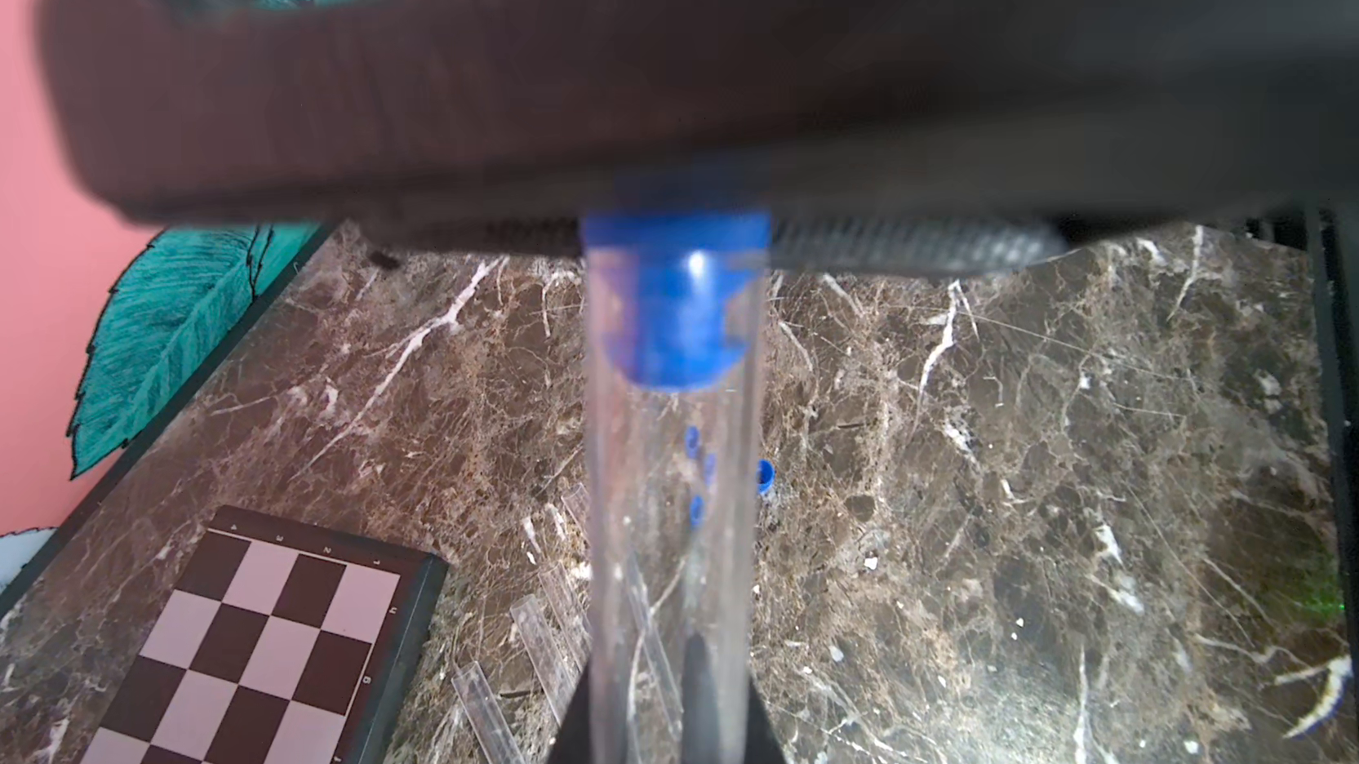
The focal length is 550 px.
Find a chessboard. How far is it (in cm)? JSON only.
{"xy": [233, 756], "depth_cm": 27.2}
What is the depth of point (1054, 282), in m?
0.399
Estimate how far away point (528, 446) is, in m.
0.371
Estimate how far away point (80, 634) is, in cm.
33.3
